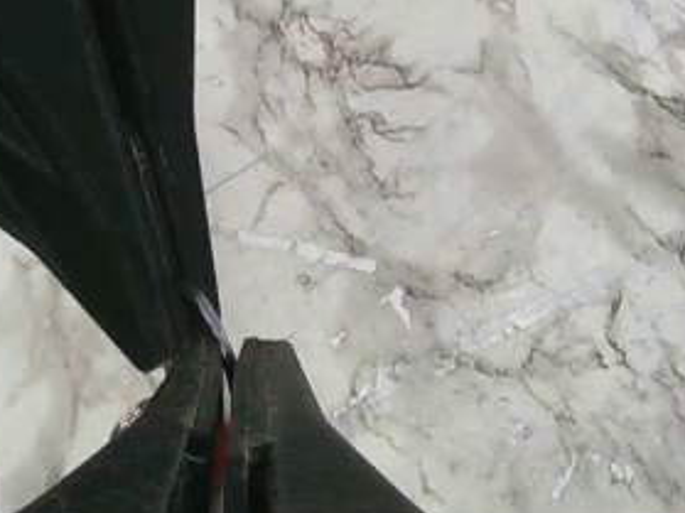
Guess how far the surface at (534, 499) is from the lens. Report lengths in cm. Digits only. 31.4
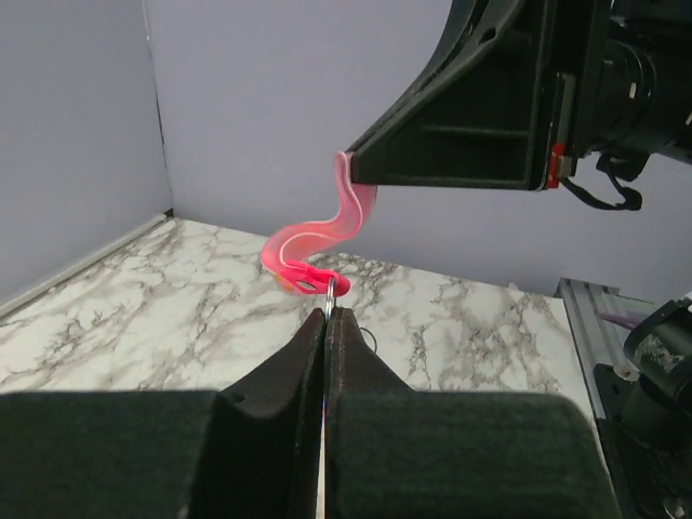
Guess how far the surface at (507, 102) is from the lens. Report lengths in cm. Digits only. 18.8
